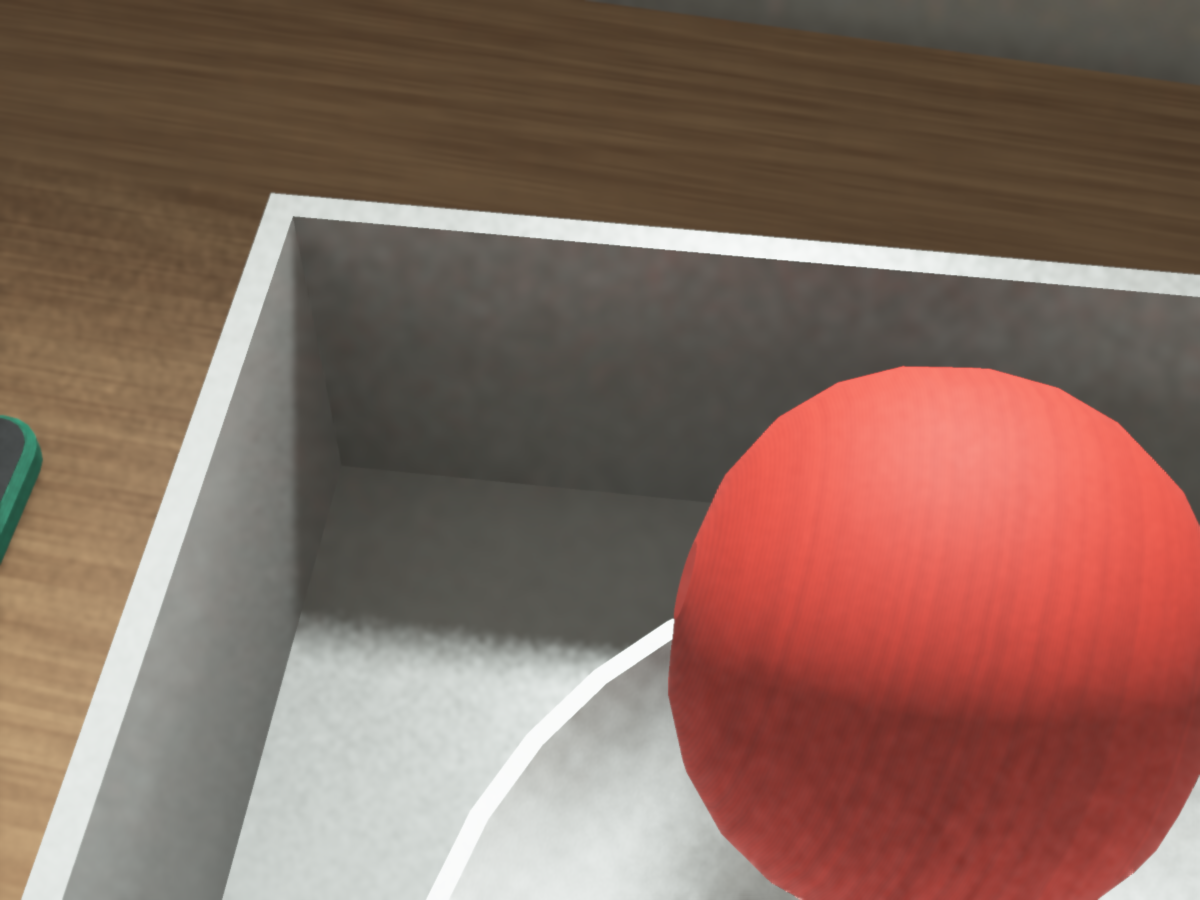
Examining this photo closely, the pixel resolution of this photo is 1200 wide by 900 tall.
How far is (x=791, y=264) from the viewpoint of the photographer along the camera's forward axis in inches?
11.24

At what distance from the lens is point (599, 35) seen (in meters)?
0.441

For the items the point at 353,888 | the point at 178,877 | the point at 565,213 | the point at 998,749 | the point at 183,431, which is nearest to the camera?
the point at 998,749

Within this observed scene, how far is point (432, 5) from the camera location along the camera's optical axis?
1.472ft

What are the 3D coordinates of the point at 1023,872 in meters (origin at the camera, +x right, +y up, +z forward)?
(0.053, -0.053, 0.207)

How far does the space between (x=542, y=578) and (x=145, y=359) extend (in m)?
0.108

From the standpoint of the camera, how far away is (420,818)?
11.75 inches

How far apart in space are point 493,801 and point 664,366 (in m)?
0.095

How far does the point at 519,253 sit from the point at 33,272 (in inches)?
5.96

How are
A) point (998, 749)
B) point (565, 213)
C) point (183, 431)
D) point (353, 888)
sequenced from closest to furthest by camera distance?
point (998, 749) → point (353, 888) → point (183, 431) → point (565, 213)

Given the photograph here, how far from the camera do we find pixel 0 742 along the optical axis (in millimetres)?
311

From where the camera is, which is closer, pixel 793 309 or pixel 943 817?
pixel 943 817

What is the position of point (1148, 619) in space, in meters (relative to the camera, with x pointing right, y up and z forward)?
(0.067, -0.021, 0.203)

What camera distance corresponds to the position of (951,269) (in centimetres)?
28.4

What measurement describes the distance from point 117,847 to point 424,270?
0.379 feet

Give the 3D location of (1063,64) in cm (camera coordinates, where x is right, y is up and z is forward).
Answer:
(12.6, 10.5, 45.0)

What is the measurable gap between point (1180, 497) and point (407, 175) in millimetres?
235

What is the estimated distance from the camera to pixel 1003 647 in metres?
0.198

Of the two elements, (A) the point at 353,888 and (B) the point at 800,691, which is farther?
(A) the point at 353,888

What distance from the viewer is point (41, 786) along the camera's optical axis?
305 millimetres

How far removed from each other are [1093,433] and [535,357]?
123mm

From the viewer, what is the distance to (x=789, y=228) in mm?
396

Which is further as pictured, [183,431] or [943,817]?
[183,431]
